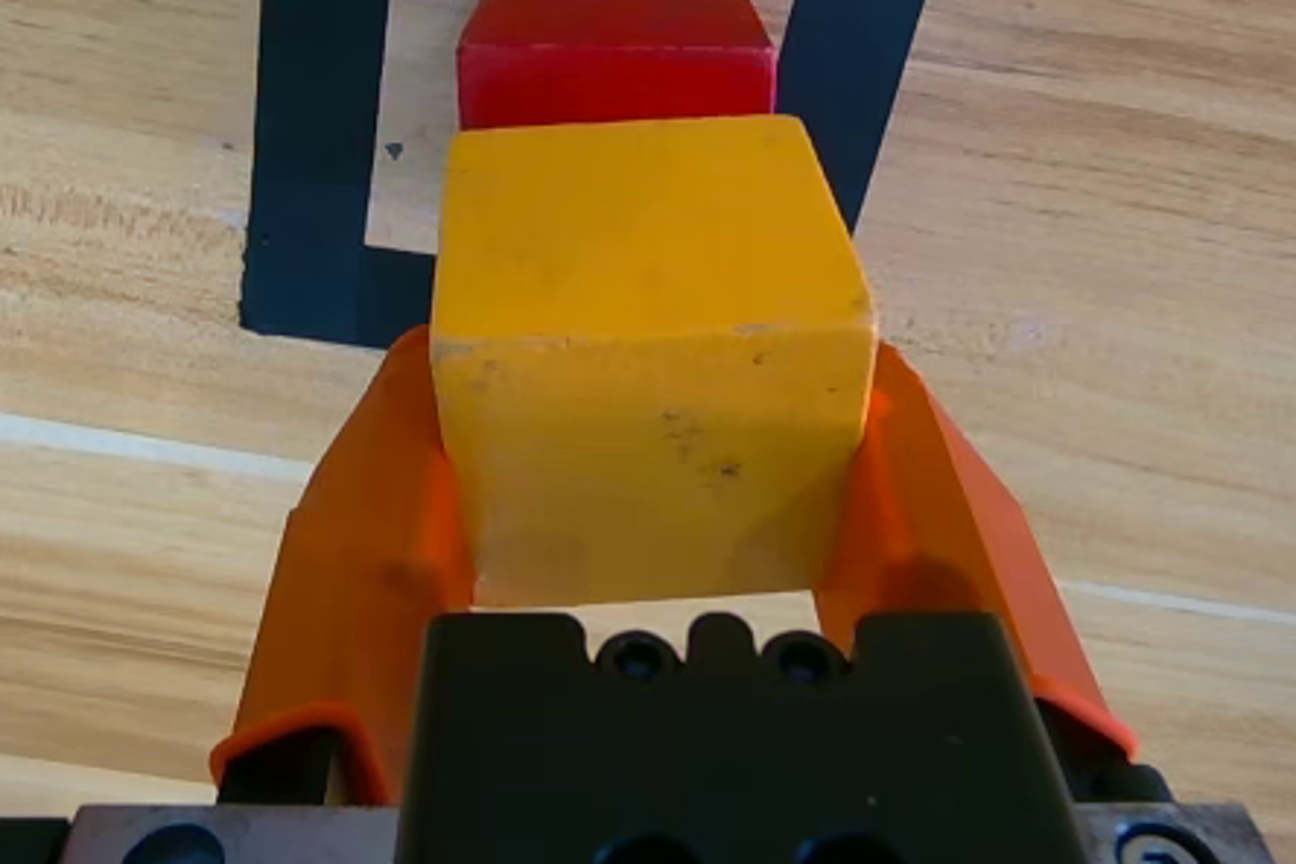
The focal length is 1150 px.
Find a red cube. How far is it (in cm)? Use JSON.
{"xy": [547, 51], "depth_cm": 13.9}
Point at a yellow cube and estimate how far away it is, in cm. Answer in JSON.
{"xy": [652, 293], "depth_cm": 11.3}
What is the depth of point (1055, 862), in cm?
6.5
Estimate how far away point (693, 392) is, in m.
0.113
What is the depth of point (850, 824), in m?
0.068
